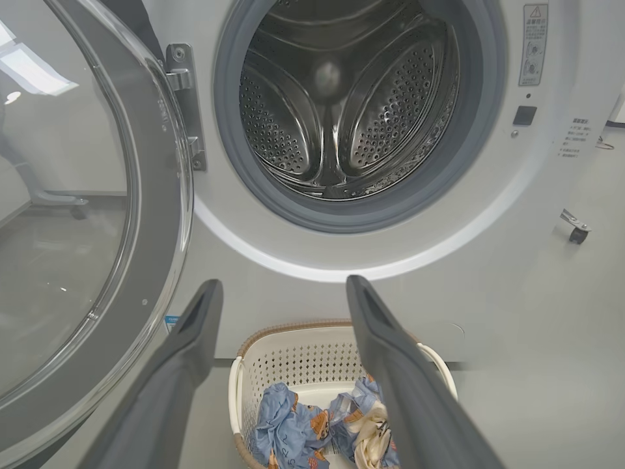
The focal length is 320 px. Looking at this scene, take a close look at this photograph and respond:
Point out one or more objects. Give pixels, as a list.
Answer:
- drum (346, 104)

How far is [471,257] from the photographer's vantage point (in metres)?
0.48

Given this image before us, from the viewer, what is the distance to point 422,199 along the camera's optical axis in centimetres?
45.0

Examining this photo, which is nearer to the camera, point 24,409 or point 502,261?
point 24,409

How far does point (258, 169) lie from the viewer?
1.334 ft

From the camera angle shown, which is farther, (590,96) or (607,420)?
(607,420)

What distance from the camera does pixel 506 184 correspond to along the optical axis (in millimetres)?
440

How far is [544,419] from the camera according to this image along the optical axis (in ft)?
1.85

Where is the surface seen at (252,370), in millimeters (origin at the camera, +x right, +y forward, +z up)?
(-91, 493, -209)

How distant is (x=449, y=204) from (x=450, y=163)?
0.200ft

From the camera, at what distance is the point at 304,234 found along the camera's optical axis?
46.7 cm

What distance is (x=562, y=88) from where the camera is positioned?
1.224 ft

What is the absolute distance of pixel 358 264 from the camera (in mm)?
501

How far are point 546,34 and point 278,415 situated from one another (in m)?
0.51

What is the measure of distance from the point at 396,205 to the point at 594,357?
22.83 inches

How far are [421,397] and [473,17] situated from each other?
0.38 m

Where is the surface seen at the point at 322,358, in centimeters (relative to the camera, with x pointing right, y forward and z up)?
(1.6, 55.4, -20.8)

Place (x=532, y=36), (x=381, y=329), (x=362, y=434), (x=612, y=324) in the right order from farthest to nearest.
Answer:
(x=612, y=324)
(x=362, y=434)
(x=532, y=36)
(x=381, y=329)
